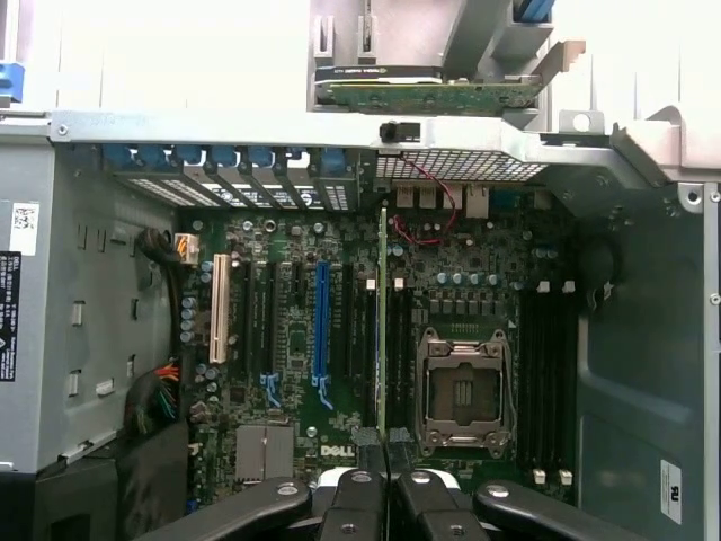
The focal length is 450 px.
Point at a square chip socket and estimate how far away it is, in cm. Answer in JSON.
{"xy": [464, 406], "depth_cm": 35.2}
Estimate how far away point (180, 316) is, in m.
0.358
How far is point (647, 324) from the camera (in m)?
0.270
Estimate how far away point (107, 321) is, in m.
0.272
